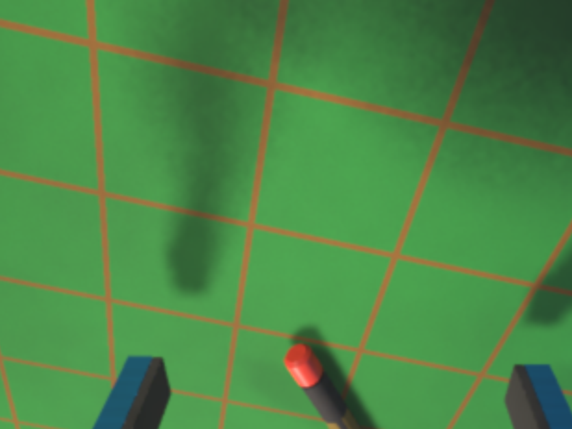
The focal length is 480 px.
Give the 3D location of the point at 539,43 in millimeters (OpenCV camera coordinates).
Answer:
(43, -29, 75)

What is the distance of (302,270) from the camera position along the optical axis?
11.2cm

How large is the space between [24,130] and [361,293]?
3.15 inches

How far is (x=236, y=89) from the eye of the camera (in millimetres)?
89

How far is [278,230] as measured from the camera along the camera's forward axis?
106 millimetres

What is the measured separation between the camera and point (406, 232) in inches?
3.98

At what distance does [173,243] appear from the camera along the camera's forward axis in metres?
0.113

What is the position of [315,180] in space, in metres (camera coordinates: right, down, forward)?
(0.006, -0.007, 0.097)

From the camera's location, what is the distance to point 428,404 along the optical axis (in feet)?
0.436

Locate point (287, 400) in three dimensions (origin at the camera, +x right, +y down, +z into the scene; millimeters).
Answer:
(1, 54, 141)

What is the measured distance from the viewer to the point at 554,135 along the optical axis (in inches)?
3.30

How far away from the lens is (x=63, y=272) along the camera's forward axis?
0.405 feet

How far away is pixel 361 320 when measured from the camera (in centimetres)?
11.8

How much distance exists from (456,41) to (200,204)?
0.061m
